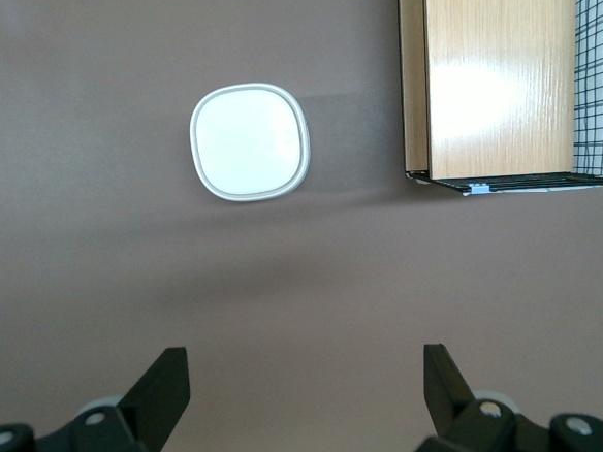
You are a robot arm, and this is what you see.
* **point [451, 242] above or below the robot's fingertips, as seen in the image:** Above.
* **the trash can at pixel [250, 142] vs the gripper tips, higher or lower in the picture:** Higher.
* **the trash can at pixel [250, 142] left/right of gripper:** Left.
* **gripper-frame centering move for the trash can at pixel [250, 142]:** 9 cm left and 8 cm up.
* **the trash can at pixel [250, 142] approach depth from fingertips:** 30 cm.
